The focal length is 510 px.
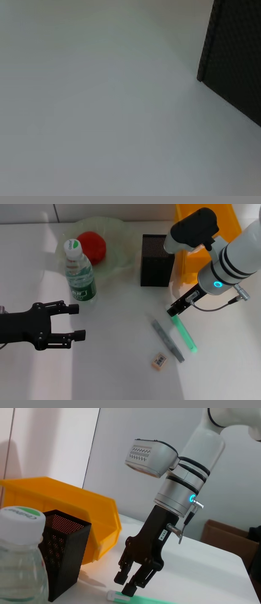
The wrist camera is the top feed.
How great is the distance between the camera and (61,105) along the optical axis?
0.23m

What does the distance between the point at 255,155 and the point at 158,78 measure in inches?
2.16

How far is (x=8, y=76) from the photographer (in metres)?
0.24

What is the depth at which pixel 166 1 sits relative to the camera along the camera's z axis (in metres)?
0.25

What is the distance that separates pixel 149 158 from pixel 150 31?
0.06 m

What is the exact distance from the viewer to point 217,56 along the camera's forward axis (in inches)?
7.92

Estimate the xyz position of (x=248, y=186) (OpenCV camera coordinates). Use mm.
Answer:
(50, 38, 220)

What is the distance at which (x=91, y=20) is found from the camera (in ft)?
0.82

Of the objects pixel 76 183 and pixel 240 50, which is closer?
pixel 240 50

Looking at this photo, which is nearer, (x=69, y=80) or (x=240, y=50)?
(x=240, y=50)

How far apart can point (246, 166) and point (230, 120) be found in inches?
0.86

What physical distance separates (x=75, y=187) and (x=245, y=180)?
73 mm

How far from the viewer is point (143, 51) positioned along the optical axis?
0.24m

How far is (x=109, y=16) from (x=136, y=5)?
0.01 meters

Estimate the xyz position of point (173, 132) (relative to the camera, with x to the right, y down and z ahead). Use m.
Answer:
(0.019, 0.016, 0.228)

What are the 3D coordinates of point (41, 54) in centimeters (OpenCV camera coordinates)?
(-4.2, -2.1, 24.4)

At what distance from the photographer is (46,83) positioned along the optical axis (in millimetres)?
238

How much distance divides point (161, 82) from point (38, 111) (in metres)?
0.06

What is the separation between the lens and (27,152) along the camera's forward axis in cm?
22.7

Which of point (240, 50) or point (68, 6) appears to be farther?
point (68, 6)

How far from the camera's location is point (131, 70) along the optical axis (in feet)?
0.79
